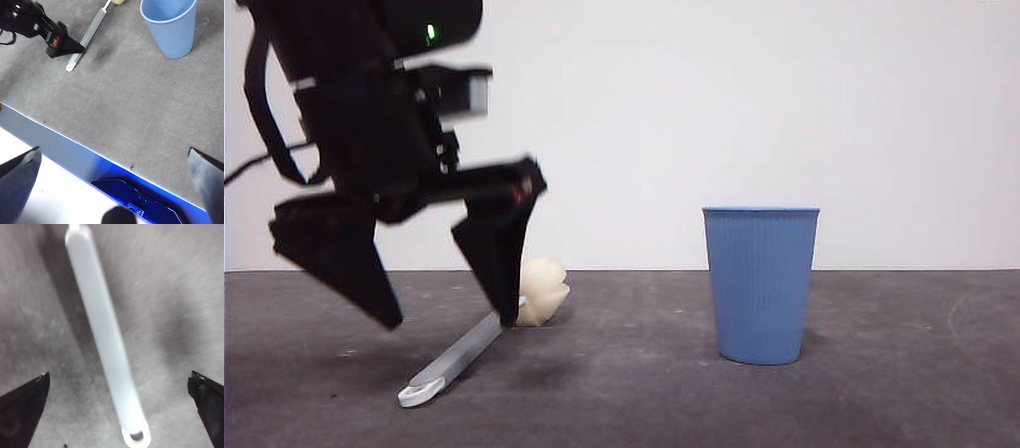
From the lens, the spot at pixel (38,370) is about six inches away.
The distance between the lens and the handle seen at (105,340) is six inches.
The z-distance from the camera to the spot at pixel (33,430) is four inches.
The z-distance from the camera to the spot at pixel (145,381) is seven inches.
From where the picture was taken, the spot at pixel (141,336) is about seven inches away.
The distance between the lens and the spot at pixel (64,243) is seven inches.
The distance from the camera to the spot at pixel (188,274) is seven inches.
